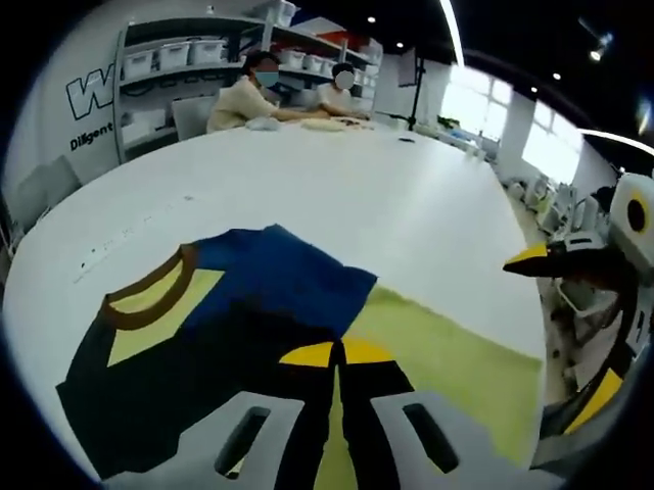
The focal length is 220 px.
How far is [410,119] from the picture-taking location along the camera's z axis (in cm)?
159.2

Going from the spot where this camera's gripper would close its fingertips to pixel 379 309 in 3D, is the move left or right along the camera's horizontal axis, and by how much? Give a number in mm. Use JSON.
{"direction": "right", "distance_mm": 47}

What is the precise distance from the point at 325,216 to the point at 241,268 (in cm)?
14.8

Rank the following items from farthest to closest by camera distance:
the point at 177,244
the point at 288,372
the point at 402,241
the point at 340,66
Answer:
the point at 340,66, the point at 402,241, the point at 177,244, the point at 288,372

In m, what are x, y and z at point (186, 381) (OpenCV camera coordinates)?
(-0.108, 0.101, 0.110)

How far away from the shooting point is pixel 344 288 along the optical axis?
0.665 ft

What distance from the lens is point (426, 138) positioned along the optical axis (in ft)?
4.316

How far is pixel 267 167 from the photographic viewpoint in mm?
440

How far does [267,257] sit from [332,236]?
0.304 feet

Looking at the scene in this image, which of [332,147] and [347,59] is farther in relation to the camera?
[347,59]

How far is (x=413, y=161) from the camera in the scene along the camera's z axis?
2.126ft

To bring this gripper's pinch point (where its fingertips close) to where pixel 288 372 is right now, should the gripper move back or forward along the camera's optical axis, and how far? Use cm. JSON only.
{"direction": "back", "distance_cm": 5.0}

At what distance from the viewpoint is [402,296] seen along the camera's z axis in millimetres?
205

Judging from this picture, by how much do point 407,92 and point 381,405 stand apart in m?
5.178

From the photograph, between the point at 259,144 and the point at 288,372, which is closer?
the point at 288,372

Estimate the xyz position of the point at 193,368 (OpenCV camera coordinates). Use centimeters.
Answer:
(-10.5, 9.3, 12.0)

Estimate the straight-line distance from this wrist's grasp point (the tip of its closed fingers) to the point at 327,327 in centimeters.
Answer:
5.0

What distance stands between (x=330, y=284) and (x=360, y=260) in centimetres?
5.7

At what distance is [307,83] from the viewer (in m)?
2.834

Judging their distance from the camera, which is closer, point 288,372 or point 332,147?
point 288,372

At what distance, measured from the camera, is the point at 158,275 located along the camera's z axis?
179 mm

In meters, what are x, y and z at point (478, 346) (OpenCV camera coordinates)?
(0.149, 0.103, 0.166)

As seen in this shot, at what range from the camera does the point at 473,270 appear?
0.259 metres

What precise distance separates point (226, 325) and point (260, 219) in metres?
0.165

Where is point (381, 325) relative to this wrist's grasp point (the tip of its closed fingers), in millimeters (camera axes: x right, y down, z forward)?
(47, 21, 58)

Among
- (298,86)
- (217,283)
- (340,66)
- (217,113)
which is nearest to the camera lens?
(217,283)

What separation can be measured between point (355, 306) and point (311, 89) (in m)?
3.888
